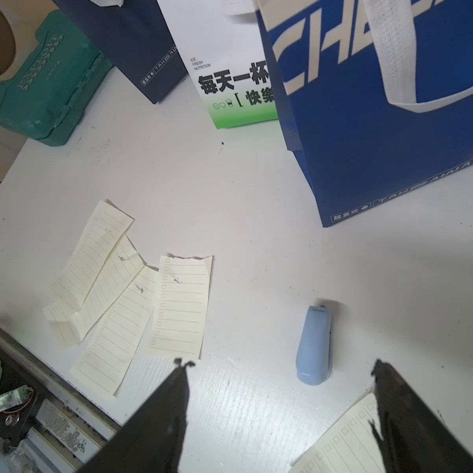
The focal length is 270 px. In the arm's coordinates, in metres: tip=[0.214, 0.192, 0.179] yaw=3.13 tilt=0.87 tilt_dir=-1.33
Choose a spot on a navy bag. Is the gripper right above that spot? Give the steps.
Navy bag: pixel (406, 94)
Going straight down, the gripper lands at: (327, 360)
Offset right in the image ≈ 0.072 m
Offset up in the image ≈ 0.158 m
Image right, in the arm's axes = (cos(yaw), sin(yaw)) = (cos(3.13), sin(3.13)) = (-1.000, 0.012)
Image up, in the arm's axes = (-sin(yaw), cos(yaw)) = (-0.012, -1.000)
Move = offset right × image right + offset up × image up = 0.072 × (-1.000, 0.012) + 0.158 × (-0.012, -1.000) = (-0.074, -0.157) m
New position = tip + move = (0.214, 0.192) + (-0.074, -0.157) = (0.140, 0.035) m
Length of the move = √((-0.074)² + (-0.157)²) = 0.174 m
Lined up (within 0.02 m)? 0.174 ≥ 0.02, so no
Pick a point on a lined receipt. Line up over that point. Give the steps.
Lined receipt: pixel (177, 329)
Going straight down, the gripper lands at: (327, 360)
Offset right in the image ≈ -0.172 m
Offset up in the image ≈ 0.025 m
Image right, in the arm's axes = (cos(yaw), sin(yaw)) = (cos(3.13), sin(3.13)) = (-1.000, 0.012)
Image up, in the arm's axes = (-sin(yaw), cos(yaw)) = (-0.012, -1.000)
Move = offset right × image right + offset up × image up = -0.172 × (-1.000, 0.012) + 0.025 × (-0.012, -1.000) = (0.172, -0.027) m
New position = tip + move = (0.214, 0.192) + (0.172, -0.027) = (0.386, 0.165) m
Length of the move = √(0.172² + (-0.027)²) = 0.174 m
Already lined up (within 0.02 m)? 0.174 ≥ 0.02, so no
